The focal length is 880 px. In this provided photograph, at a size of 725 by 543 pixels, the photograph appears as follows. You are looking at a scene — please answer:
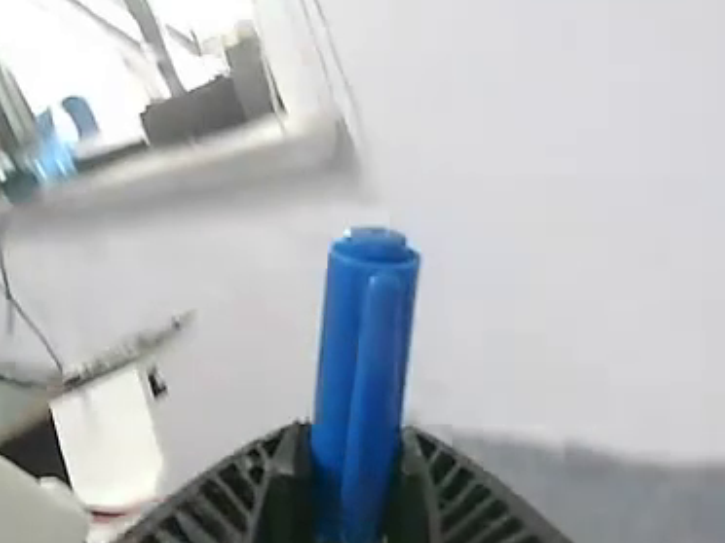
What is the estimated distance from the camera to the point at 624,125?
51.2 cm

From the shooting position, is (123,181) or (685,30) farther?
(123,181)

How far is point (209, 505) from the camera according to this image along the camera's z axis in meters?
0.106

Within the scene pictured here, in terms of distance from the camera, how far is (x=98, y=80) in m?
1.158

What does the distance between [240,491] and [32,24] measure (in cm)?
124.6

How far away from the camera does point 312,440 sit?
0.125 metres

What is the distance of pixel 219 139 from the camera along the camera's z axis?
31.75 inches

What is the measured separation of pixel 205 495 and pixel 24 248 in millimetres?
1283

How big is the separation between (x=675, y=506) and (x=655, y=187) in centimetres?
18.9

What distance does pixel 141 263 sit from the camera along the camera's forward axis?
3.450 feet

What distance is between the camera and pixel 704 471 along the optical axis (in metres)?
0.529

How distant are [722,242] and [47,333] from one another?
3.660 feet

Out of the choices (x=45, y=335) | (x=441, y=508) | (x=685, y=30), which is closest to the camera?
(x=441, y=508)

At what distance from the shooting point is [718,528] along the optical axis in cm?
48.0

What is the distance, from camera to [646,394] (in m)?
0.577

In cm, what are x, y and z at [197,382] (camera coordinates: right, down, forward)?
(-19.7, 13.3, 106.7)

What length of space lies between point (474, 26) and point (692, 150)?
0.163 meters

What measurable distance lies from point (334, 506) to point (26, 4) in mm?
1250

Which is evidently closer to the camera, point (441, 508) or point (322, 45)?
point (441, 508)

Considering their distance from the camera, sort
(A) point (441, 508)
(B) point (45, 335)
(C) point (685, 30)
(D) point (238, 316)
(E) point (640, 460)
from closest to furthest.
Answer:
(A) point (441, 508), (C) point (685, 30), (E) point (640, 460), (D) point (238, 316), (B) point (45, 335)

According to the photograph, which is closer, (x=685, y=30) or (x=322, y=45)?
(x=685, y=30)

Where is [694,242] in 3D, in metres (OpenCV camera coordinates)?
(0.196, -0.017, 0.509)

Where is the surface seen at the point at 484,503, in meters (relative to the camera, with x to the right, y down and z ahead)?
(0.015, 0.028, 0.106)
